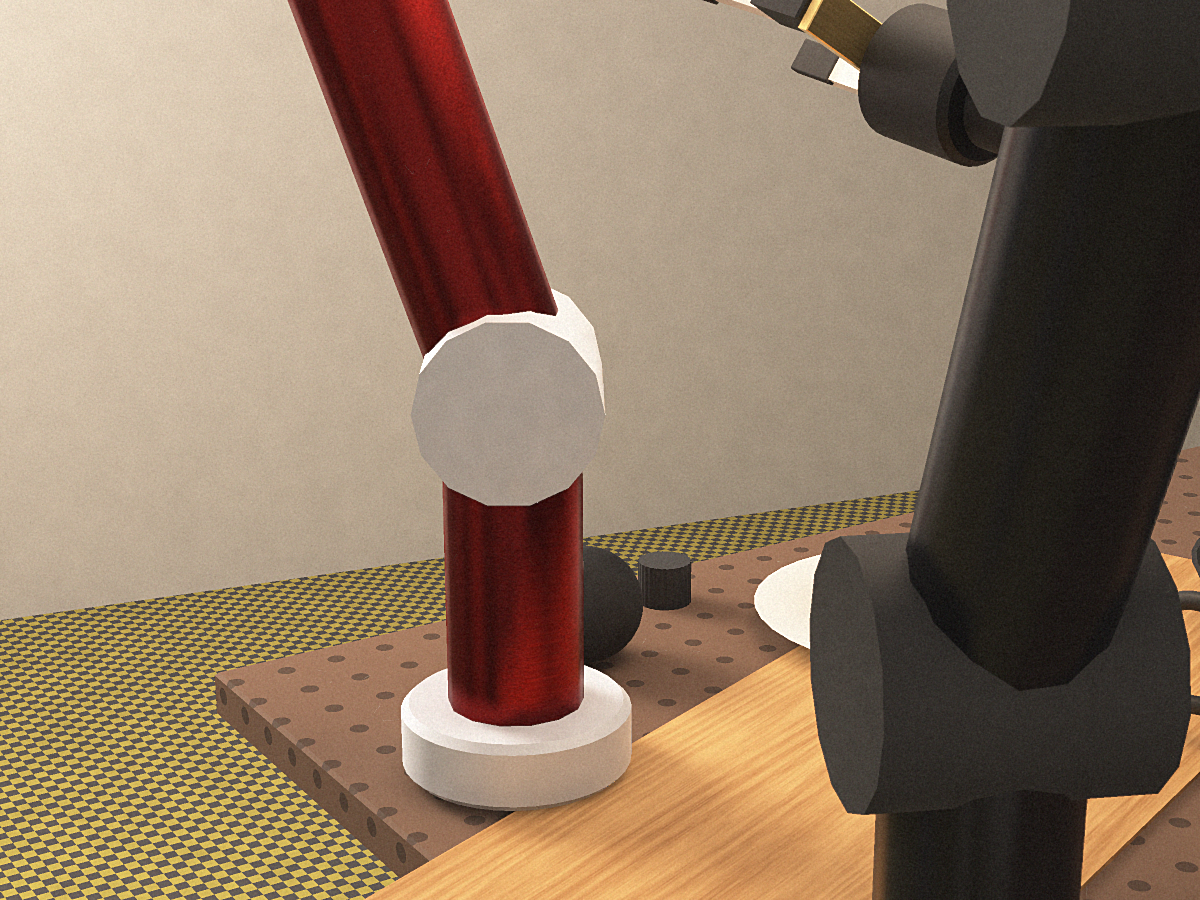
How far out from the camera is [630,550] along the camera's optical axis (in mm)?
3844

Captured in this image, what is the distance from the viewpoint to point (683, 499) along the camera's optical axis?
3988 mm

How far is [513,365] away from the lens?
0.875 metres

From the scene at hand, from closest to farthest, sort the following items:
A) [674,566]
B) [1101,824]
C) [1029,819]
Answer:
[1029,819] → [1101,824] → [674,566]

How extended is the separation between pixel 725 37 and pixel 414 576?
3.945 ft

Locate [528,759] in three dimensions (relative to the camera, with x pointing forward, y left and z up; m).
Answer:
(0.921, 0.034, -0.147)

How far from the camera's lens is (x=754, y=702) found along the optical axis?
105.3cm

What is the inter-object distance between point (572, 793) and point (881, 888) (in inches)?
11.74

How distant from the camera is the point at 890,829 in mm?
643

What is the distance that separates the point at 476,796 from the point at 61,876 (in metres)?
1.842

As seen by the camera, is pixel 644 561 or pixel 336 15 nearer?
pixel 336 15

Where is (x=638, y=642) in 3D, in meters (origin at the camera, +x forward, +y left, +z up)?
(1.143, -0.023, -0.114)

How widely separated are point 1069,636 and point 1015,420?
0.278 ft

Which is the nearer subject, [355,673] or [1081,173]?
[1081,173]

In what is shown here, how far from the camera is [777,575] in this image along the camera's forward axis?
1.202 meters

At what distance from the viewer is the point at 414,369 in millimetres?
3680

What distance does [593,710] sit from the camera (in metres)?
0.959
